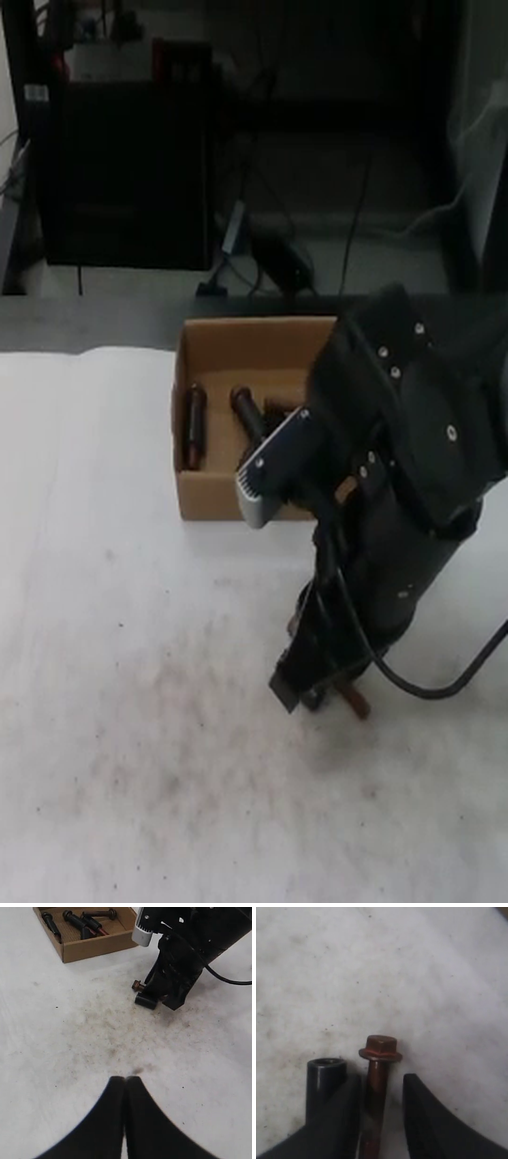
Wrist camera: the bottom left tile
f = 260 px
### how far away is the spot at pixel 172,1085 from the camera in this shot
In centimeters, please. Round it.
35

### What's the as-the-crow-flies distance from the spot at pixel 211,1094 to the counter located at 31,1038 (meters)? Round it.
0.25

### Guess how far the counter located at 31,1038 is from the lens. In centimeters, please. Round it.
35

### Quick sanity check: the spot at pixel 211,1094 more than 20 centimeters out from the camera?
yes

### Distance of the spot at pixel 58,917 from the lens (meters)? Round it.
0.48

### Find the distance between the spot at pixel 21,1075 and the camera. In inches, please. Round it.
13

